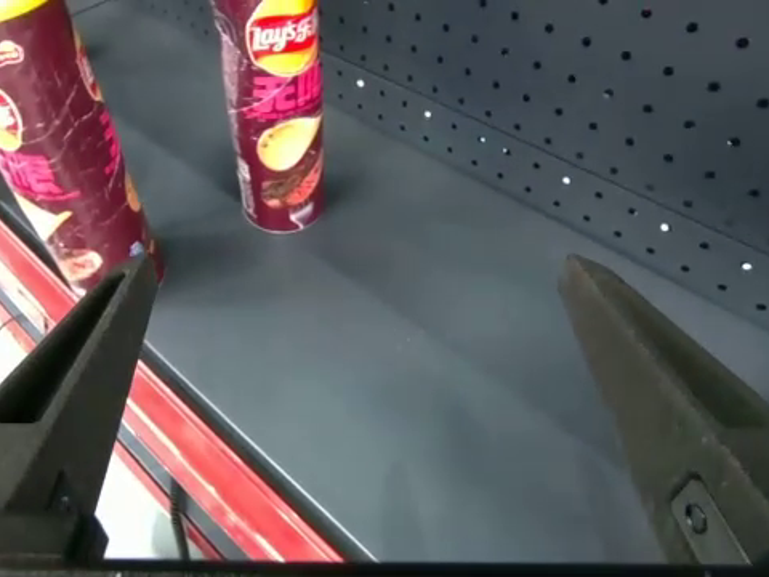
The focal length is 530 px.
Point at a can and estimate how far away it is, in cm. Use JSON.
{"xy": [265, 26], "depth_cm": 26.6}
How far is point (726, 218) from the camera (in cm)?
32.1
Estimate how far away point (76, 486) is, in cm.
8.1
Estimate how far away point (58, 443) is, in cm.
7.6
